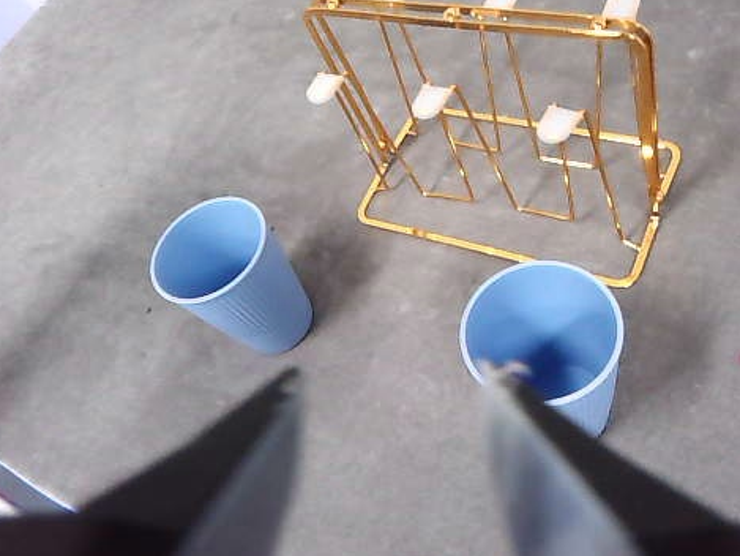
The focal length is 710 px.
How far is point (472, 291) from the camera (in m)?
0.51
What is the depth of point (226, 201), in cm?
48.7
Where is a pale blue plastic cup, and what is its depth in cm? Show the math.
Location: (220, 262)
Endpoints: (169, 228), (311, 310)
Apparent span = √((311 - 169)² + (310 - 228)²) = 164 px
Actual span ≈ 11.7 cm
Depth = focal length × actual span / apparent span = 710 × 11.7 / 164 = 50.7 cm
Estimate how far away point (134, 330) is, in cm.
58.6
